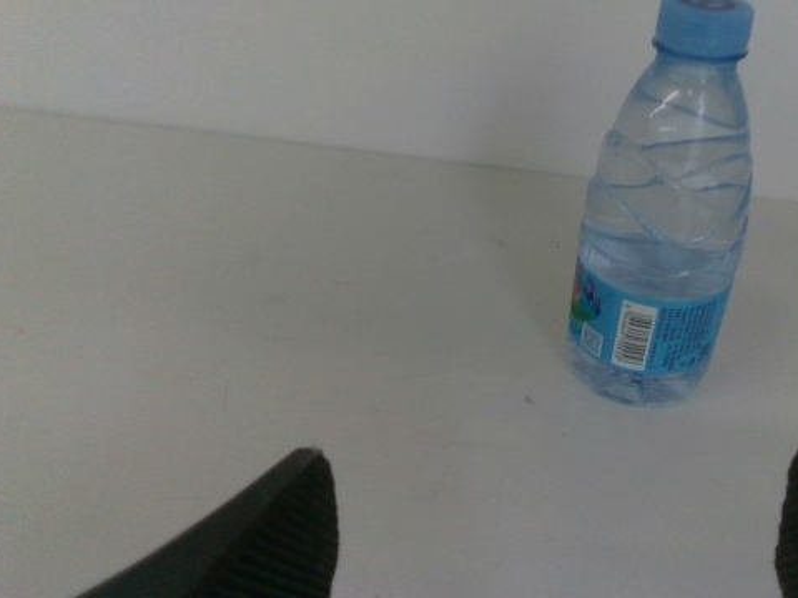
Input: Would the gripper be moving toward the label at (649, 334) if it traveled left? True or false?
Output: false
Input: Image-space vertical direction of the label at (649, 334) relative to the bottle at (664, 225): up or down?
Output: down
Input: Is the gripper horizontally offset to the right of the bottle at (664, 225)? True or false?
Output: false
